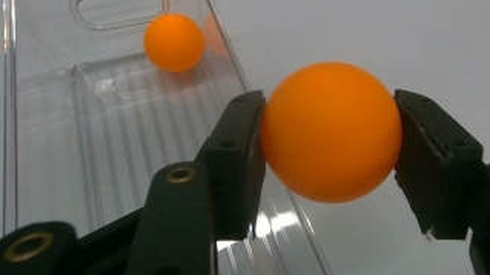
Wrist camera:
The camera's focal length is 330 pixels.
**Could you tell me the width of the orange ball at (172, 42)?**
roughly 37 mm

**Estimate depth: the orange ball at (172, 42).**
roughly 215 mm

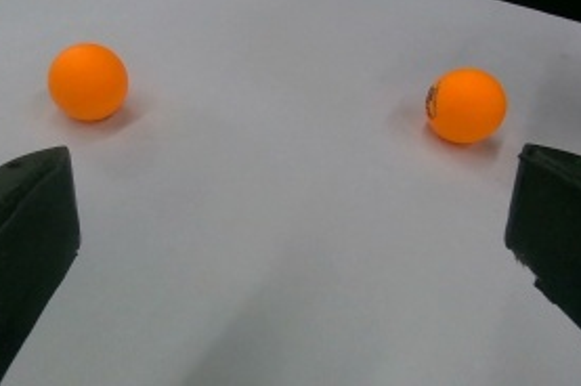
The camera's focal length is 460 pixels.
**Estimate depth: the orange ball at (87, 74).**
roughly 220 mm

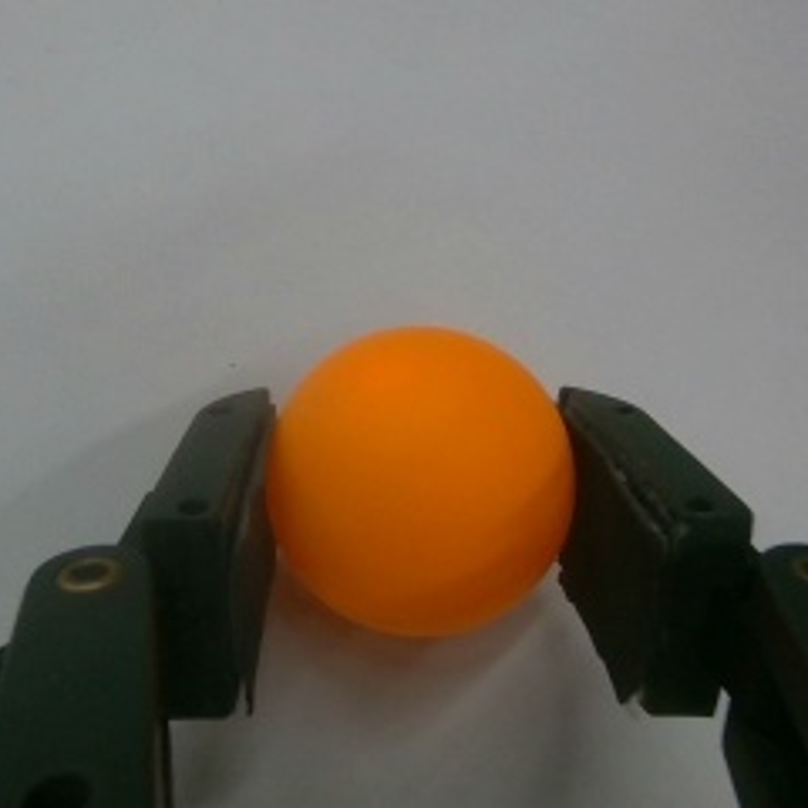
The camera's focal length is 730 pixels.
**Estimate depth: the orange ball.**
roughly 69 mm

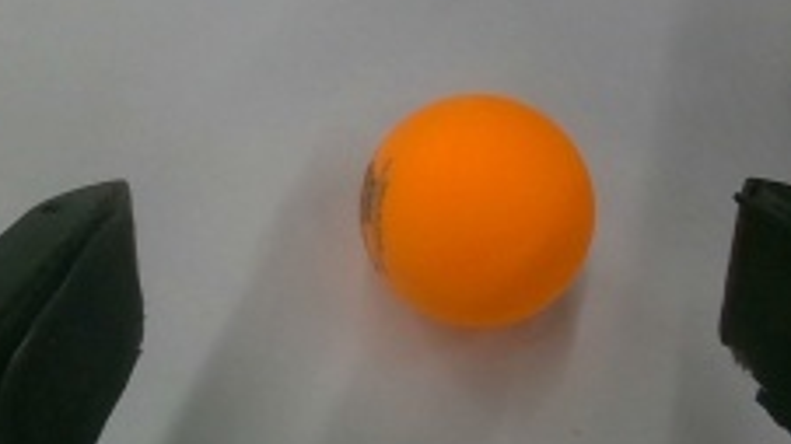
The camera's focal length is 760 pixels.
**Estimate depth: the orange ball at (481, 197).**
roughly 113 mm

